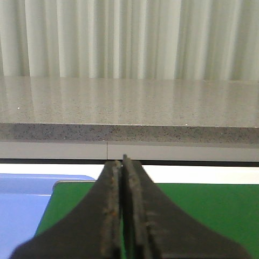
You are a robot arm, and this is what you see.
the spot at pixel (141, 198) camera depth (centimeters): 8.7
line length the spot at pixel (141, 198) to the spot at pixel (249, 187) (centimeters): 35.6
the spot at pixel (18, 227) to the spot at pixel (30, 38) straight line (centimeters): 81.2
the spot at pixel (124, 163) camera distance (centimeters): 12.1
